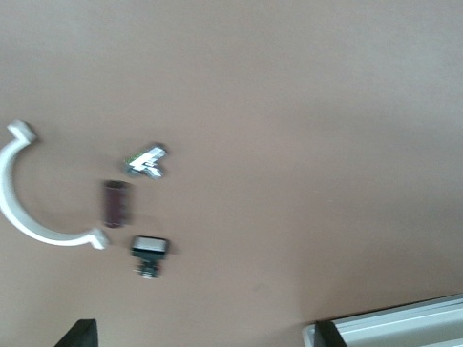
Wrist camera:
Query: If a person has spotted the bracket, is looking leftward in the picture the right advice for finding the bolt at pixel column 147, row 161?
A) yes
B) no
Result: B
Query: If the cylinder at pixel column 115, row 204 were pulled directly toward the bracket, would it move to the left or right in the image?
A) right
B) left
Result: B
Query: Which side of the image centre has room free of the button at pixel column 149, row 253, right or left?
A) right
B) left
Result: A
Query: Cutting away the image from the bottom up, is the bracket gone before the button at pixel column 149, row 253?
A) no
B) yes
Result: A
